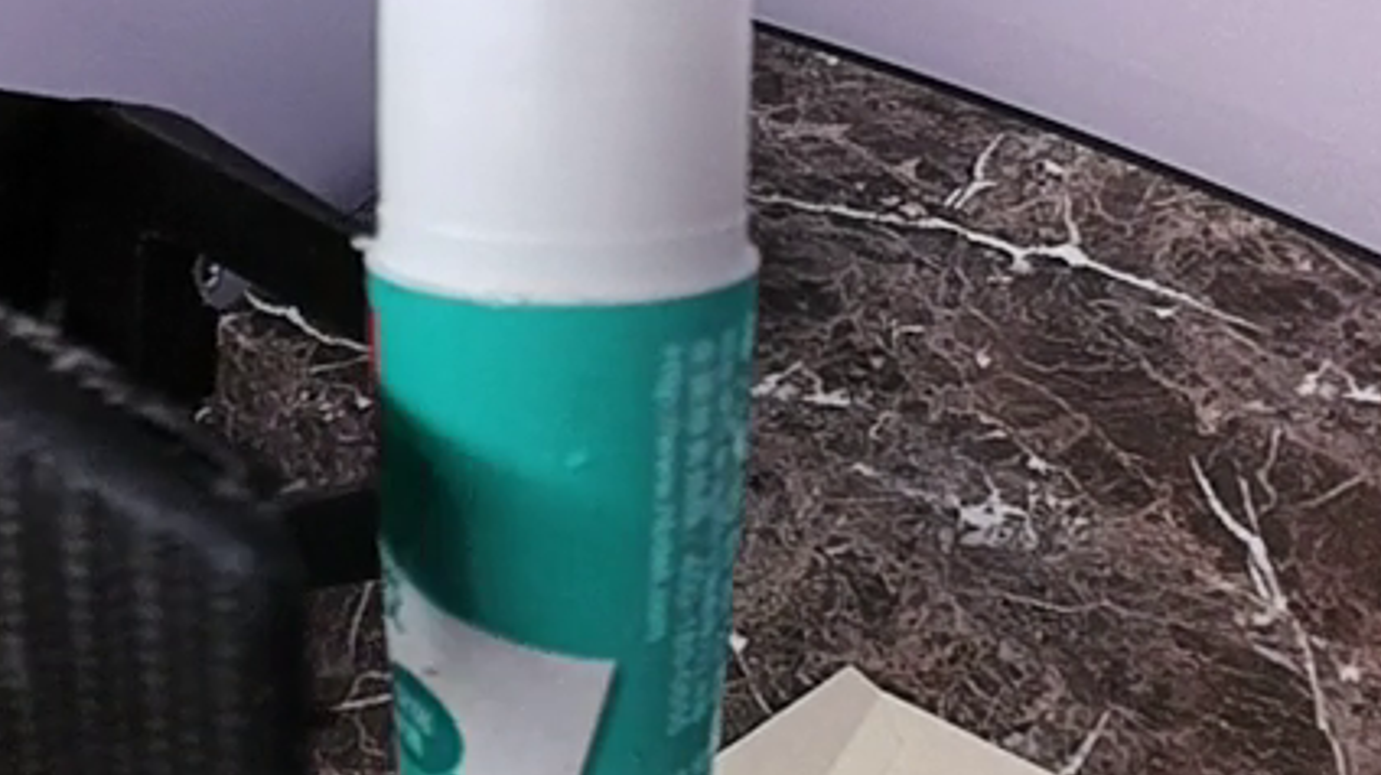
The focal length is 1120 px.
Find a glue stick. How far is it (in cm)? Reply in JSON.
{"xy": [558, 258], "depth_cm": 5.7}
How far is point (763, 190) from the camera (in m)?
0.583
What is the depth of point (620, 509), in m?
0.060
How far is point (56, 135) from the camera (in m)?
0.131
